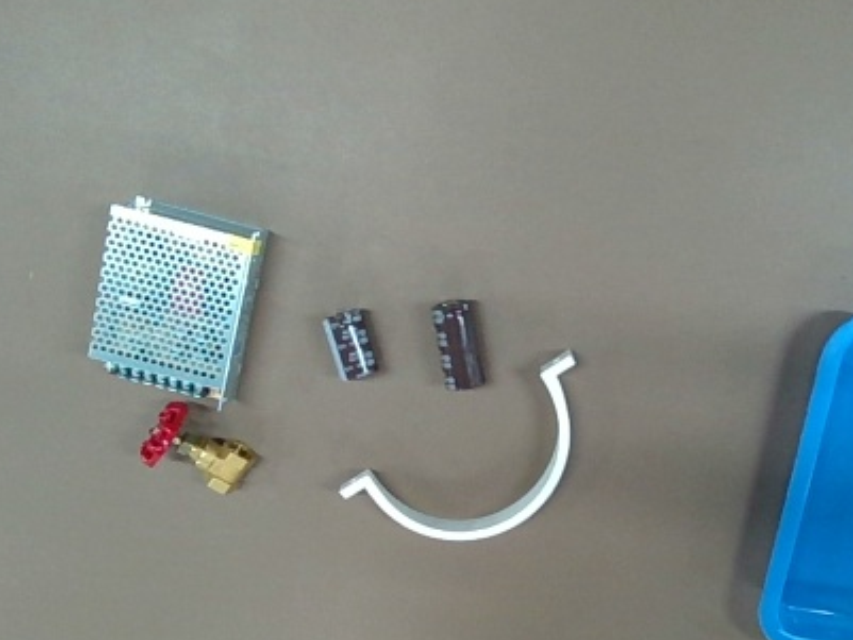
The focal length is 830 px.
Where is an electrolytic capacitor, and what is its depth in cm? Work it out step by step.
Pixel: (456, 315)
Opposite edges: (452, 299), (464, 390)
Apparent size = √((464 − 452)² + (390 − 299)²) = 92 px
Actual size ≈ 6.5 cm
Depth = focal length × actual size ÷ apparent size = 830 × 6.5 ÷ 92 = 58.6 cm
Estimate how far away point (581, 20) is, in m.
0.56
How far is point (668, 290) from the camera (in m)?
0.60
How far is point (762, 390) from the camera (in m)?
0.61
